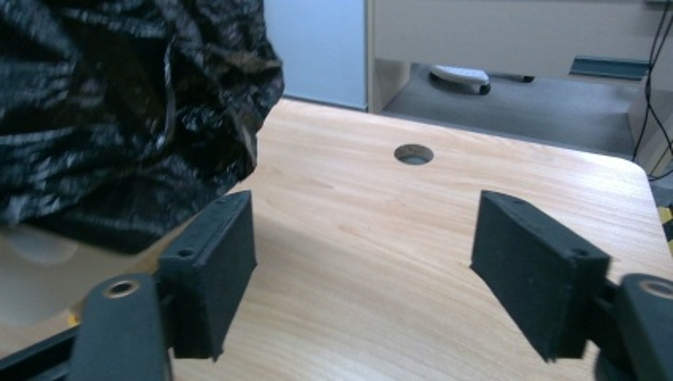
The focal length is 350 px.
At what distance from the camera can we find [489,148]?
17.31 inches

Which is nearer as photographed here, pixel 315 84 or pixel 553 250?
pixel 553 250

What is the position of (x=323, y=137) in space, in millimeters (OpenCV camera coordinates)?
(-18, -75, 486)

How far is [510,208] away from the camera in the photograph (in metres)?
0.085

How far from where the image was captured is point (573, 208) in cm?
34.6

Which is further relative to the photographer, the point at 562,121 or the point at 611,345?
the point at 562,121

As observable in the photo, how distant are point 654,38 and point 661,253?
116.3 cm

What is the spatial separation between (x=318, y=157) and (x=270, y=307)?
218 mm

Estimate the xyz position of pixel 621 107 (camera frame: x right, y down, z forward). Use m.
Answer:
(1.412, -0.411, 1.689)

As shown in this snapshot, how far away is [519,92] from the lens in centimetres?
188.0

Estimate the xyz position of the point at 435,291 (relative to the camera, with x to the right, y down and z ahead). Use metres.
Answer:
(0.082, 0.083, 0.282)

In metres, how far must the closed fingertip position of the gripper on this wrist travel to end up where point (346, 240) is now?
0.223

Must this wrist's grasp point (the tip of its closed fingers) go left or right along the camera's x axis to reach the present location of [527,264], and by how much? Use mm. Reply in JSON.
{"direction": "right", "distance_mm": 33}

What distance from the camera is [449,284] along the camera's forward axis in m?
0.286

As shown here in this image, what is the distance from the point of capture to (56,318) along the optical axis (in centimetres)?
28.3

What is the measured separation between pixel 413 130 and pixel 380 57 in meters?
1.197

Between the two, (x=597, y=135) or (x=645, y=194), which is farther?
(x=597, y=135)

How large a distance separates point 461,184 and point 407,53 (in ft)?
4.121

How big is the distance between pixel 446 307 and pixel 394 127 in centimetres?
29.0

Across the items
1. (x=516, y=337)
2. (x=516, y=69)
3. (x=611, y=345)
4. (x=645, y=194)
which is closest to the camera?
(x=611, y=345)

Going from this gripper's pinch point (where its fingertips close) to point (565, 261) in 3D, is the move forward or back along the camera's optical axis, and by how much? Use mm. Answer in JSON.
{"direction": "back", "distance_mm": 48}

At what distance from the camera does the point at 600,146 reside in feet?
4.761

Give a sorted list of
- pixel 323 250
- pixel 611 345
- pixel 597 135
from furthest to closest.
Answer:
pixel 597 135, pixel 323 250, pixel 611 345

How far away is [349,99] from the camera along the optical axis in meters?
1.740

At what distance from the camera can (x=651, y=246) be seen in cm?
30.3

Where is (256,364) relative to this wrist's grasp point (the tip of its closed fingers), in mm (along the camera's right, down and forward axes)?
(-65, 117, 130)

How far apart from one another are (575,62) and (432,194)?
1.194 metres
